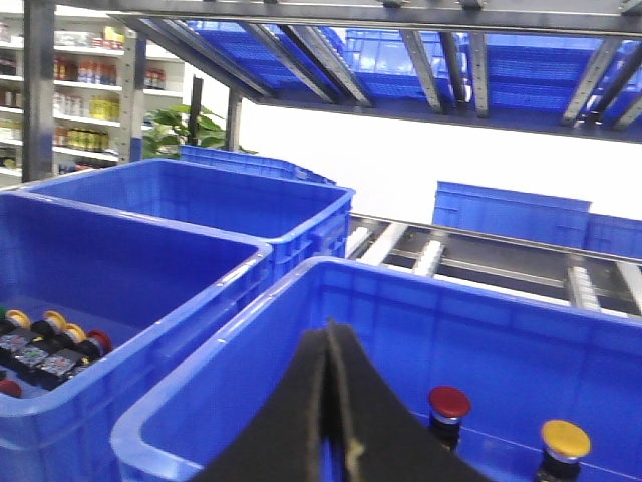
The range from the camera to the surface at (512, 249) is 1021 millimetres.
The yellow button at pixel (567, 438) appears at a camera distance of 398 millimetres.
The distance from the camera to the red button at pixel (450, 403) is 434 millimetres.
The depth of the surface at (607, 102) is 1305 millimetres.
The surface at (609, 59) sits 1060 millimetres from the camera.
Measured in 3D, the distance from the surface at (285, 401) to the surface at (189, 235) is 497 millimetres.
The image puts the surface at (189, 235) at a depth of 556 millimetres.
